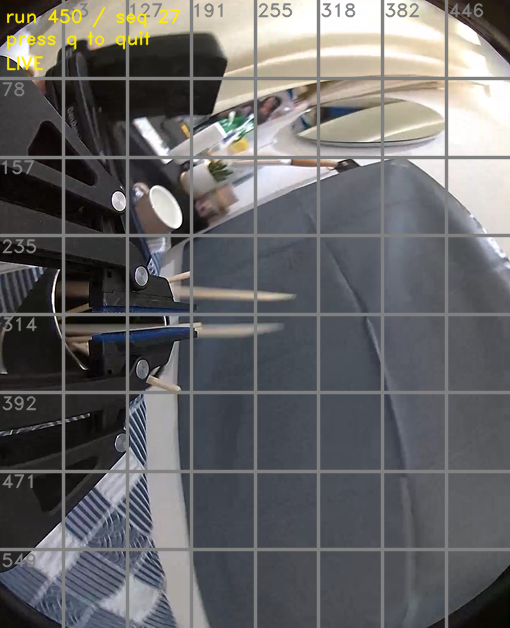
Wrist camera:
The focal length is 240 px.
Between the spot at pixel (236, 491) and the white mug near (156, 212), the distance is forty-six centimetres.
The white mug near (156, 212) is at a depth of thirty-eight centimetres.
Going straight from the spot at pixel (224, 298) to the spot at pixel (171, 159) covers thirty-eight centimetres.
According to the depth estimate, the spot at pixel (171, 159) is forty-eight centimetres from the camera.
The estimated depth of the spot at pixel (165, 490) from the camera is twenty-seven centimetres.
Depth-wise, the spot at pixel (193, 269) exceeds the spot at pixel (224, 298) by nine centimetres.
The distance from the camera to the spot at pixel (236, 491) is twenty-five centimetres.
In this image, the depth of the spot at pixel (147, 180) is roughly forty-six centimetres.
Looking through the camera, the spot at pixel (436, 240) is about twenty-nine centimetres away.
